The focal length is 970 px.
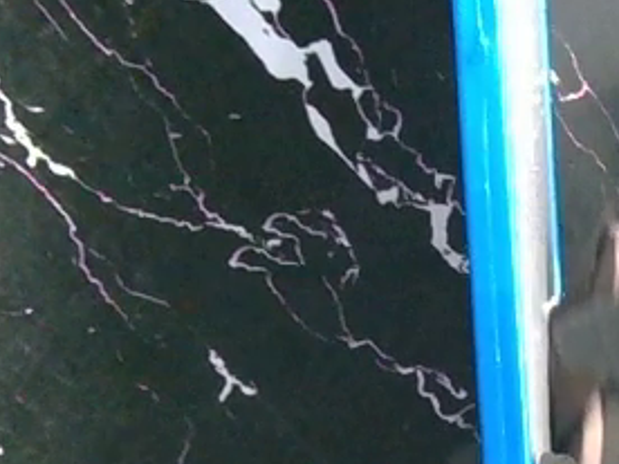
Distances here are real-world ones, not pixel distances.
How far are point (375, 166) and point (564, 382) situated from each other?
0.091 metres

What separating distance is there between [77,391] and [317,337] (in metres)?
0.064

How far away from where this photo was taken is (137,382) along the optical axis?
0.226 meters

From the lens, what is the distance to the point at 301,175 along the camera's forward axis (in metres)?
0.256

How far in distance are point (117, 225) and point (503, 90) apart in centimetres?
13.4

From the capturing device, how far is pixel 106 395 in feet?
0.726

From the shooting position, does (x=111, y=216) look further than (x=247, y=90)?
No

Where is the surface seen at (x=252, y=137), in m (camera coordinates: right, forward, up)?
(-0.012, 0.248, 0.022)

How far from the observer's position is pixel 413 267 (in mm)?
278

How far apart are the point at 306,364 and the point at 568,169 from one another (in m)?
0.125

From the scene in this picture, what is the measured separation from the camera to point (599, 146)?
33.5 centimetres

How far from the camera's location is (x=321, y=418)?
0.255 m

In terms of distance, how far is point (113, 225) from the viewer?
22.5 cm

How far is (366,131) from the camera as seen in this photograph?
0.885 feet

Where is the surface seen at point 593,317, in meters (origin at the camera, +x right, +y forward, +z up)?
(0.062, 0.207, -0.018)

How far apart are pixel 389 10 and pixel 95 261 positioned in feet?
0.359

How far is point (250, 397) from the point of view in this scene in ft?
0.798

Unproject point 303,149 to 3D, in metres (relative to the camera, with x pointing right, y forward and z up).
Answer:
(0.000, 0.257, 0.021)

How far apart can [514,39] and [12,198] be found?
132mm
